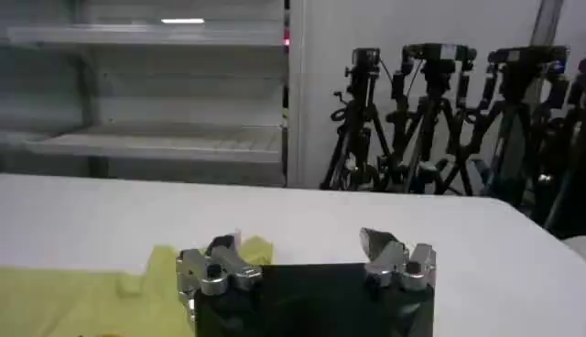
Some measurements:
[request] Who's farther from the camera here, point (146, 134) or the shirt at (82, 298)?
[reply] point (146, 134)
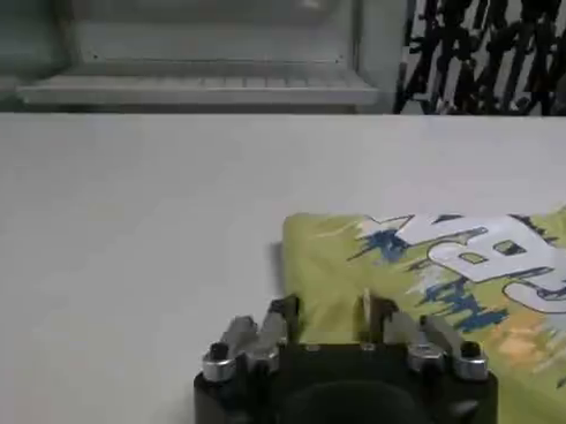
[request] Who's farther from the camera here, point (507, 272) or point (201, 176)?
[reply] point (201, 176)
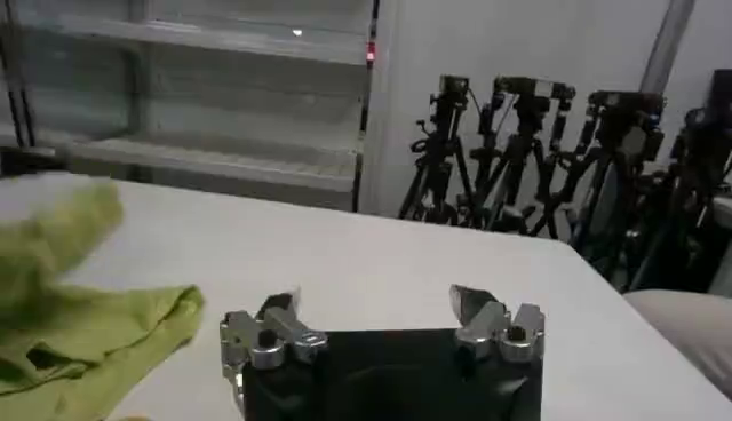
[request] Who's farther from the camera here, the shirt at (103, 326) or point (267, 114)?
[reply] point (267, 114)
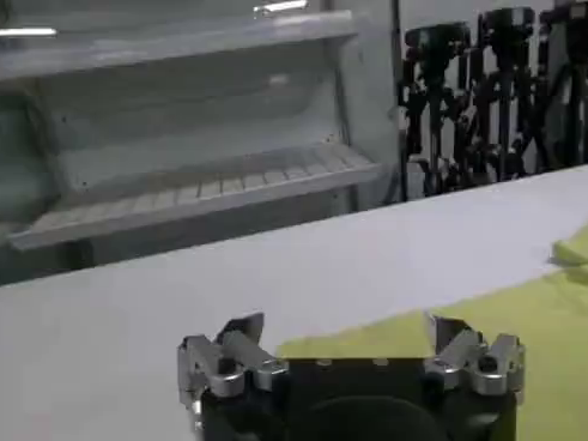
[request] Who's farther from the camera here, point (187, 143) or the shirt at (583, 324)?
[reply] point (187, 143)
